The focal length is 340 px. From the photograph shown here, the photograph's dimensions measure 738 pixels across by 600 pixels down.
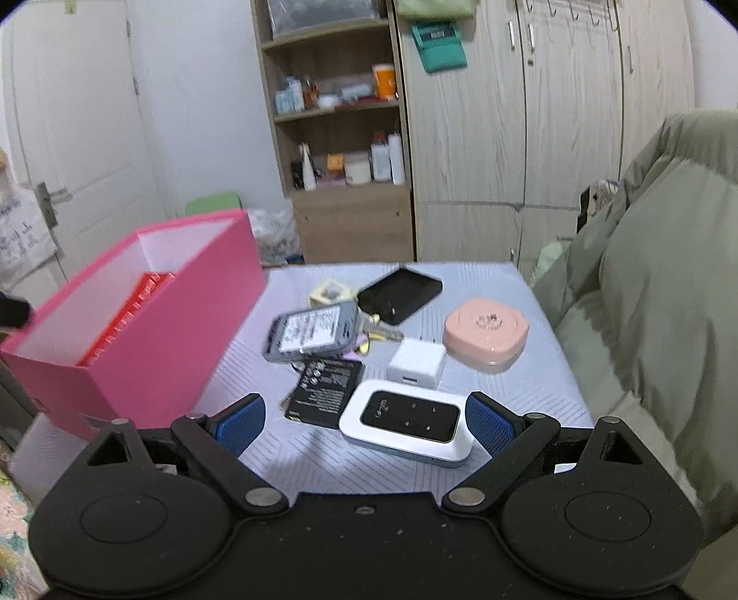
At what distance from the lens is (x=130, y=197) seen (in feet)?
4.476

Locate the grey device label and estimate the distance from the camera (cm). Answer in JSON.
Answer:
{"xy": [313, 330], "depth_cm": 31.1}

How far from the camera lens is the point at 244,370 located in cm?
31.1

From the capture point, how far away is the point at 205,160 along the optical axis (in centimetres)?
152.9

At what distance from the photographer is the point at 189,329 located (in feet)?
0.897

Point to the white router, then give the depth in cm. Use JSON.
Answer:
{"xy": [408, 427], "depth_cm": 22.9}

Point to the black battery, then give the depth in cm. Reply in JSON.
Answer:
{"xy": [325, 392], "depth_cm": 26.5}

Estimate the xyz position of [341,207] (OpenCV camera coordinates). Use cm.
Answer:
(-8.6, -41.6, 125.1)

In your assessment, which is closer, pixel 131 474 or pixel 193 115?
pixel 131 474

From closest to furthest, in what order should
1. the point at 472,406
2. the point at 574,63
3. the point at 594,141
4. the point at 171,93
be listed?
the point at 472,406, the point at 574,63, the point at 594,141, the point at 171,93

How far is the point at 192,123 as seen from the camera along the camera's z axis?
1405 millimetres

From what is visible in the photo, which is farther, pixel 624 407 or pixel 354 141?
pixel 354 141

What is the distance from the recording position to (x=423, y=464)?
8.53 inches

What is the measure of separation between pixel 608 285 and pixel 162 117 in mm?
2012

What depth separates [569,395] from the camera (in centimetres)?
24.5

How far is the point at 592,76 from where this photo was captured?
2.469 ft

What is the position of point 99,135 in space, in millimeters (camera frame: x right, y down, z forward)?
(-1237, -857, 1077)

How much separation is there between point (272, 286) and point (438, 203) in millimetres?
892

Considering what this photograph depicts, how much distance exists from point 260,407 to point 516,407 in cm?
20.3

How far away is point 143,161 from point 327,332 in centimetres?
179.2

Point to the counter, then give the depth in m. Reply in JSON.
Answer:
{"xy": [530, 295], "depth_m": 0.373}

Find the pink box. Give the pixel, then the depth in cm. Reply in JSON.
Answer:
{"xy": [184, 323], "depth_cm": 26.7}
